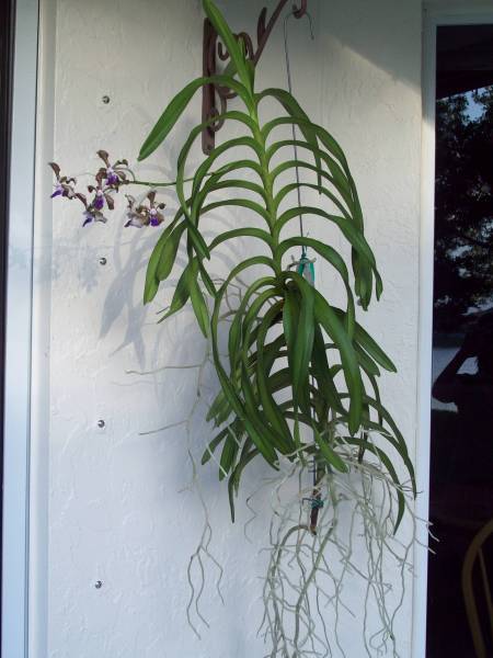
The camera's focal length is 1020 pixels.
will need to grip the purple orchid flower seen at (145, 212), how wide is it
In feet, please. about 0.2 ft
Which is nearer in depth, the hanging wire seen at (290, 90) or the purple orchid flower seen at (145, 212)? the purple orchid flower
Guess the length of the hanging wire seen at (290, 90). In feet, please. about 1.4 ft
Report the depth value at the green strap-shaped leaf seen at (181, 108). In feet, please. about 4.7 ft
